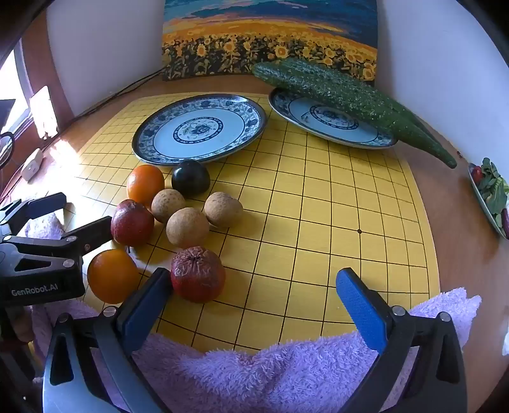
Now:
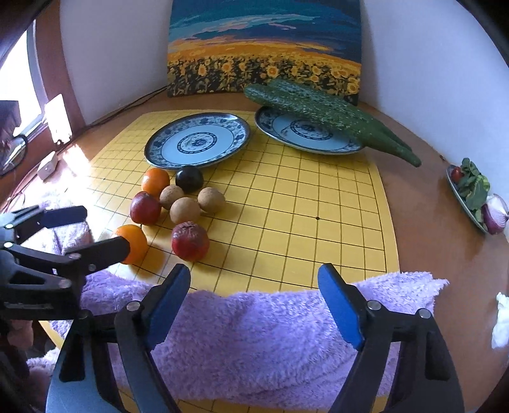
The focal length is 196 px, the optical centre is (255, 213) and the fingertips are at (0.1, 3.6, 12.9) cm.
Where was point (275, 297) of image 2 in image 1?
[321, 348]
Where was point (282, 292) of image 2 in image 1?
[329, 339]
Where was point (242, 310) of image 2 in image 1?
[280, 370]
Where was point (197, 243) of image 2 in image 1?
[210, 283]
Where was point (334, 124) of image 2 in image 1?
[366, 112]
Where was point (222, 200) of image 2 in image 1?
[239, 211]
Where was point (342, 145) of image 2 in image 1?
[371, 136]
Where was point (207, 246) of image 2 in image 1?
[222, 281]
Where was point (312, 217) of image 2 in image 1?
[352, 230]
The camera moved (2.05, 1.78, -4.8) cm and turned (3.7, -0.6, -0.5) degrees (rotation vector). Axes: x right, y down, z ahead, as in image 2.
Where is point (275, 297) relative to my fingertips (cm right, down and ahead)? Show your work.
Same point in image 1: (321, 348)
Lens distortion: too large to triangulate
Depth ≈ 12.0 cm
Right of the camera ≈ 1.3 cm
Down from the camera ≈ 5.6 cm
From the fingertips = (right, down, depth) − fingertips = (1.3, 5.6, 12.0) − (0.1, 3.6, 12.9) = (1.2, 2.0, -0.9) cm
Would the fingertips close on that exact spot? maybe
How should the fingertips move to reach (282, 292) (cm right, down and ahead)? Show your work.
Same point in image 1: (329, 339)
Lens distortion: too large to triangulate
Depth ≈ 12.6 cm
Right of the camera ≈ 1.9 cm
Down from the camera ≈ 5.5 cm
From the fingertips = (right, down, depth) − fingertips = (1.9, 5.5, 12.6) − (0.1, 3.6, 12.9) = (1.8, 1.9, -0.3) cm
Would the fingertips close on that exact spot? maybe
